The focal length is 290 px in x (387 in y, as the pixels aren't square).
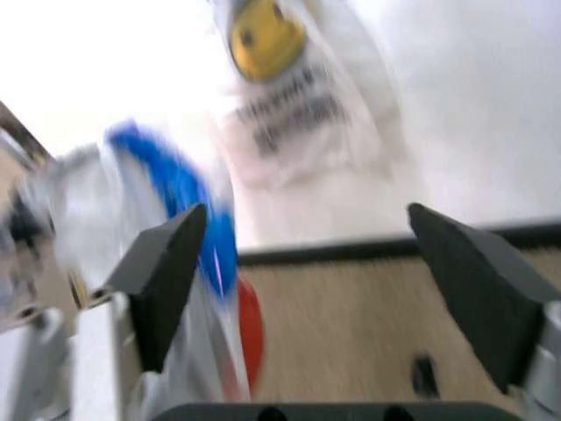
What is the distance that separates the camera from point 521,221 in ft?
1.46

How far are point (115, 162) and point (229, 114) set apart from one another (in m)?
0.25

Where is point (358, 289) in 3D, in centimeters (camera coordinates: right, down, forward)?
(17.0, 12.4, 60.0)

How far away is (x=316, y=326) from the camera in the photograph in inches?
23.76

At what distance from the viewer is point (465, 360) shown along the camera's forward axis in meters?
0.44

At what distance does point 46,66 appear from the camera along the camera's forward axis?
60.8cm

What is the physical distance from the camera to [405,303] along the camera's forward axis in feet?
1.75

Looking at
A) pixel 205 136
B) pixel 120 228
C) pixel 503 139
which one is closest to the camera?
pixel 120 228

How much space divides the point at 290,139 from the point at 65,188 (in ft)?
1.04

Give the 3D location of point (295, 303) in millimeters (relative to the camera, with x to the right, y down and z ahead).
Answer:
(42, 159, 661)

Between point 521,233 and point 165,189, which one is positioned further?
point 521,233

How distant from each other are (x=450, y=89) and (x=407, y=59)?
0.211 ft

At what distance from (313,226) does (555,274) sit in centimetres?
39.9

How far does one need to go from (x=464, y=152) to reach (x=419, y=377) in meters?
0.27

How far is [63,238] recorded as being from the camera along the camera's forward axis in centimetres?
24.4

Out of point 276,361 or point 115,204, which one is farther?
point 276,361

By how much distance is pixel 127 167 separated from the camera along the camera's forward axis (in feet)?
0.82

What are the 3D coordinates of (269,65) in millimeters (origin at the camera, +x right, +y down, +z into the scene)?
(-12, -158, 410)

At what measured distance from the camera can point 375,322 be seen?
0.55m

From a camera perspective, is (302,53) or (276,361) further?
(276,361)

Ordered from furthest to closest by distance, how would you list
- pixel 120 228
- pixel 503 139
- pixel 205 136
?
pixel 205 136, pixel 503 139, pixel 120 228

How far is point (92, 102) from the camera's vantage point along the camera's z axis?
2.051 ft
